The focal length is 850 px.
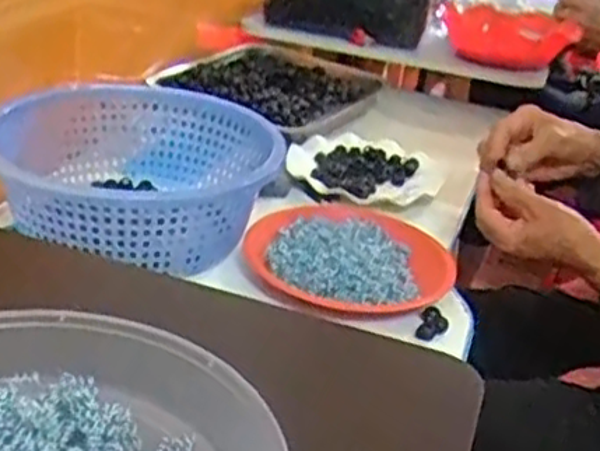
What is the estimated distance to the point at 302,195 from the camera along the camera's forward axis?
98.5 centimetres

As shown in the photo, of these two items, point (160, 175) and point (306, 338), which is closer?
point (306, 338)

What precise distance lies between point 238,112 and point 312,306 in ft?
0.87

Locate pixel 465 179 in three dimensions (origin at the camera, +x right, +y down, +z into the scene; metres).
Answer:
(0.211, -0.058, 1.089)

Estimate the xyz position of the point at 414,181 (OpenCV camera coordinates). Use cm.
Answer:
(14.3, -5.5, 105.6)

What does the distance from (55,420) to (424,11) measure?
1.24 m

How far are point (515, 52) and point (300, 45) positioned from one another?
1.113 feet

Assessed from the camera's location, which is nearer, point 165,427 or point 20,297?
point 165,427

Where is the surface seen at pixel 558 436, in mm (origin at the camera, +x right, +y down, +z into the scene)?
(237, 193, 780)

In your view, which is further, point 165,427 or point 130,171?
point 130,171

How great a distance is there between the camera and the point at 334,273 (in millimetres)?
765

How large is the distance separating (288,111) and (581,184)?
387 mm

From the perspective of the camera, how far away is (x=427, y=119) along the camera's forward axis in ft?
4.59

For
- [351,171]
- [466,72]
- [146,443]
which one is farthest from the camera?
[466,72]

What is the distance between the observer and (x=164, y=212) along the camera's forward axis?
71.0 centimetres

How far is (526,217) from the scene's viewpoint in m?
0.82

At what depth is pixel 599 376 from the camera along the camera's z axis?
0.83 metres

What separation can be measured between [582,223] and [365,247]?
20.3 cm

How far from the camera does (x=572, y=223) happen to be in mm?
794

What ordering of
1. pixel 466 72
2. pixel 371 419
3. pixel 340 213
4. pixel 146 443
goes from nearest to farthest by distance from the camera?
pixel 146 443, pixel 371 419, pixel 340 213, pixel 466 72

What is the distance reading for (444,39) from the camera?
4.975 ft

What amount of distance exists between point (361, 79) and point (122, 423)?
982 millimetres

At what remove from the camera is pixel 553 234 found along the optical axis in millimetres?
795
